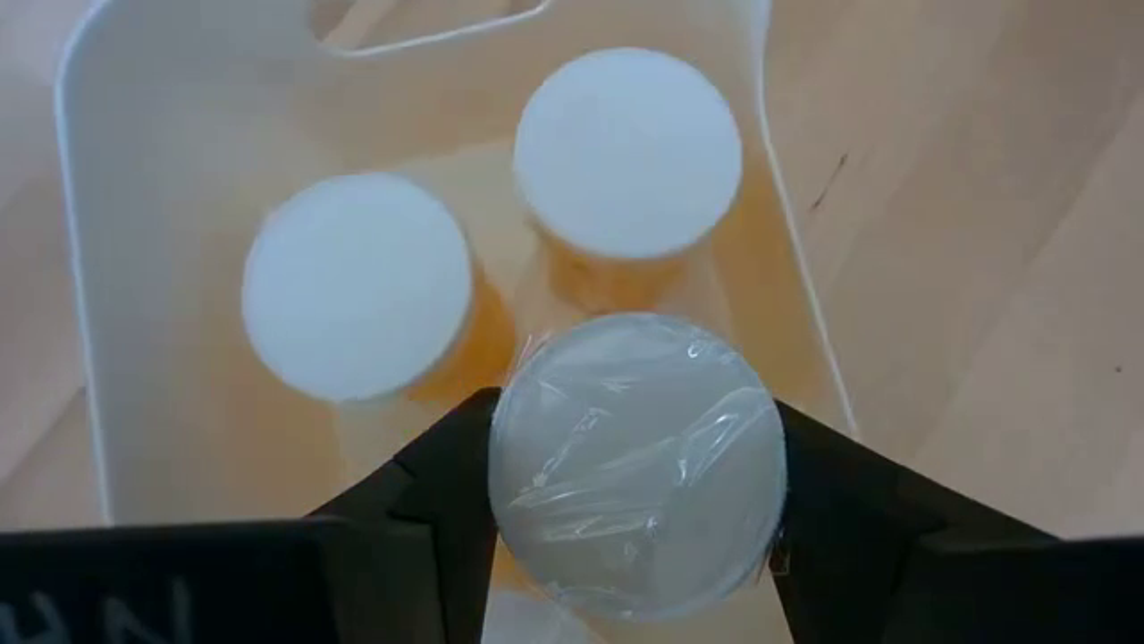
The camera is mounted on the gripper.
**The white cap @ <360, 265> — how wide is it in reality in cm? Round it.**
Approximately 4 centimeters

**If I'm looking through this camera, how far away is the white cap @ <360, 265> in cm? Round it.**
Approximately 11 centimeters

